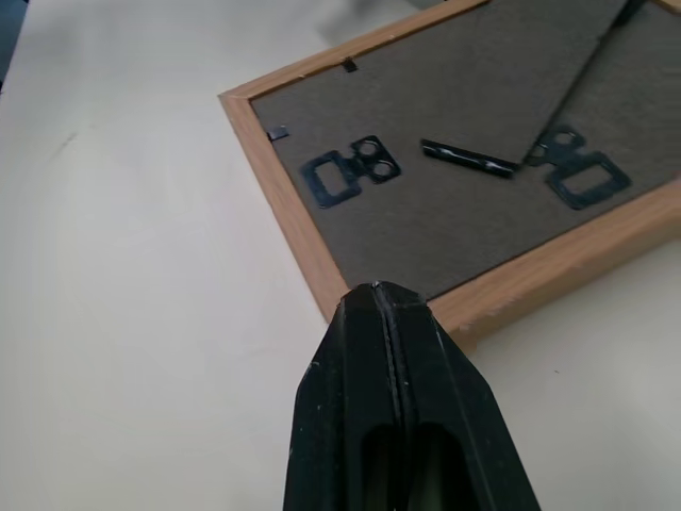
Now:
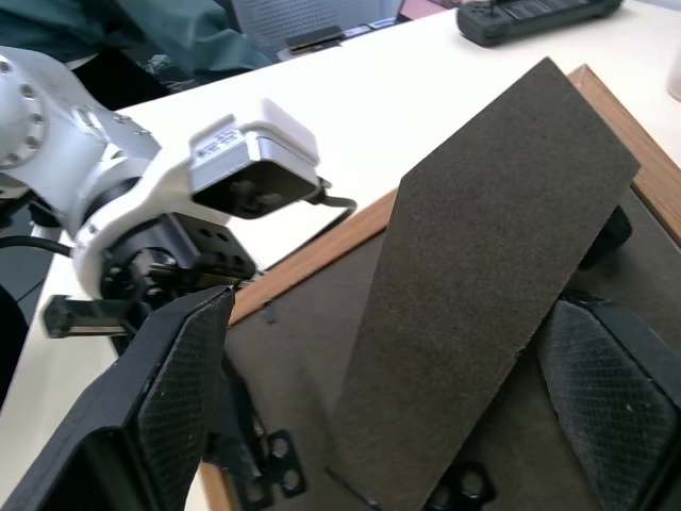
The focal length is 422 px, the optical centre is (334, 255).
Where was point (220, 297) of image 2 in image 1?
on the gripper
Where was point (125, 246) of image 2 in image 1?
out of view
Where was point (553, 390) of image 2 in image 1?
on the gripper
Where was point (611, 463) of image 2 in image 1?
on the gripper
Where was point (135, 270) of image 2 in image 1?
out of view
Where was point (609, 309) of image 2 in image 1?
on the gripper
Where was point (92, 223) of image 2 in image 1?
out of view
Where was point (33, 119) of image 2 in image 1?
out of view
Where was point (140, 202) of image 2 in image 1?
out of view
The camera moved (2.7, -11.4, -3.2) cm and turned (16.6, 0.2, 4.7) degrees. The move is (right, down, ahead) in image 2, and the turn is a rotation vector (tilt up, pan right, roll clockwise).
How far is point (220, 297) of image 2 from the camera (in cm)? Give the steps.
Match in image 1: it moves with the camera, so can't triangulate
Depth by eye ≈ 9.5 cm
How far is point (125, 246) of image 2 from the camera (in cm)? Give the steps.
Match in image 1: out of view, so can't triangulate
Depth by eye ≈ 16.3 cm
